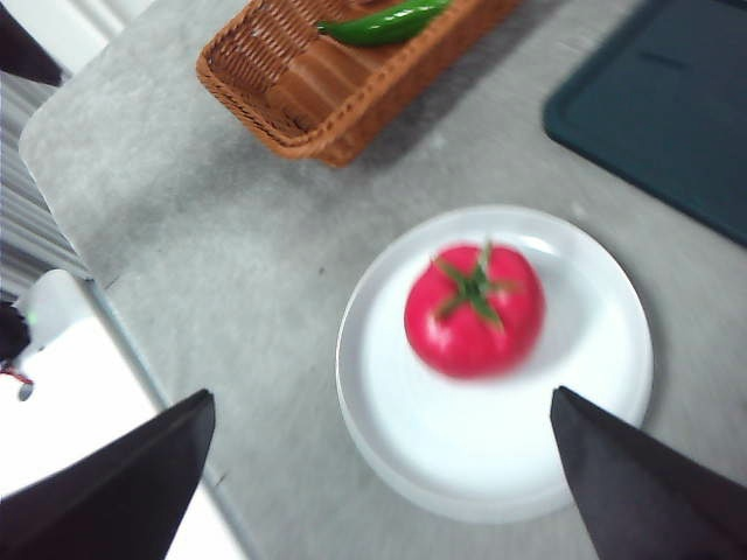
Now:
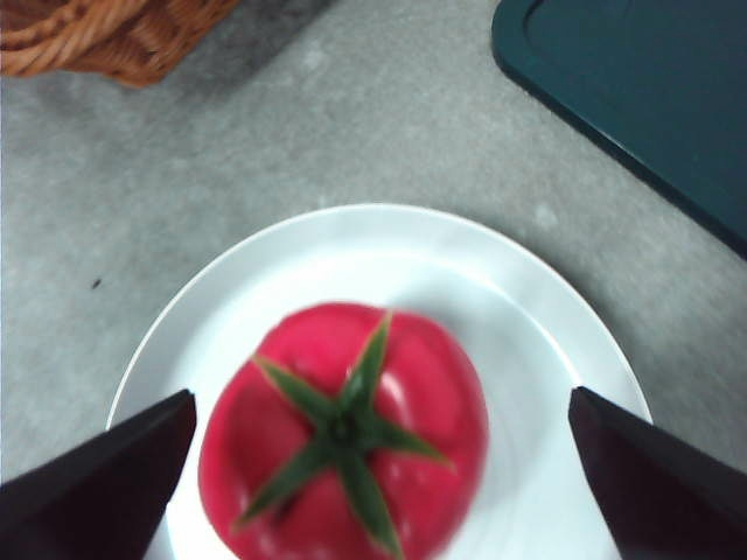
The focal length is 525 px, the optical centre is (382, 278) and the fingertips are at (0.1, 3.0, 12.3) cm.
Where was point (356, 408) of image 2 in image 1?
[478, 279]
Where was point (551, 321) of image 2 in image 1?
[583, 261]
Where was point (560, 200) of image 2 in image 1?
[587, 200]
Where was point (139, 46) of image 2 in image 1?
[345, 144]
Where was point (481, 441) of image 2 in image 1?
[542, 303]
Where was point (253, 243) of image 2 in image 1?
[414, 234]
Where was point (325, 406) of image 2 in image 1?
[464, 278]
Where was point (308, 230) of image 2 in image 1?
[443, 226]
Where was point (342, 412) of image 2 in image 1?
[472, 281]
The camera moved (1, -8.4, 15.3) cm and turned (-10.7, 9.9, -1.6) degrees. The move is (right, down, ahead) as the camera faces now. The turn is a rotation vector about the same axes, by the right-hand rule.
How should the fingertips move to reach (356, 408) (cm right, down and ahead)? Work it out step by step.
Same point in image 1: (478, 279)
Lens distortion: small
Corrected for the turn = (478, 279) rotated by (10.7, -9.9, 1.6) degrees = (388, 182)
Disparity in y = 182 − 408 = -226 px
Pixels from centre = 182 − 278 = -96 px
Depth = (focal length × move down − pixels from centre × move ahead) / disparity = (525 × (-8.4) − (-96) × 15.3) / (-226) = (-4410 − (-1468.8)) / (-226) = -2941.2 / (-226) = 13.0 cm
Right of the camera = (x − centre x) × depth / focal length = (356 − 382) × 13.0 / 525 = -0.6 cm
Down from the camera = (y − centre y) × depth / focal length = (408 − 278) × 13.0 / 525 = 3.2 cm
From the fingertips = (right, down, depth) − fingertips = (-0.6, 3.2, 13.0) − (0.1, 3.0, 12.3) = (-0.7, 0.2, 0.7) cm
Would the fingertips close on that exact spot? maybe
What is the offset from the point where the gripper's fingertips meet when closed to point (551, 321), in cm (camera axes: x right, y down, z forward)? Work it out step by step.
Same point in image 1: (583, 261)
Lens distortion: small
Corrected for the turn = (583, 261) rotated by (10.7, -9.9, 1.6) degrees = (489, 168)
Disparity in y = 168 − 321 = -153 px
Pixels from centre = 168 − 278 = -110 px
Depth = (focal length × move down − pixels from centre × move ahead) / disparity = (525 × (-8.4) − (-110) × 15.3) / (-153) = (-4410 − (-1683)) / (-153) = -2727 / (-153) = 17.8 cm
Right of the camera = (x − centre x) × depth / focal length = (551 − 382) × 17.8 / 525 = 5.7 cm
Down from the camera = (y − centre y) × depth / focal length = (321 − 278) × 17.8 / 525 = 1.5 cm
From the fingertips = (right, down, depth) − fingertips = (5.7, 1.5, 17.8) − (0.1, 3.0, 12.3) = (5.6, -1.5, 5.5) cm
Would the fingertips close on that exact spot? no
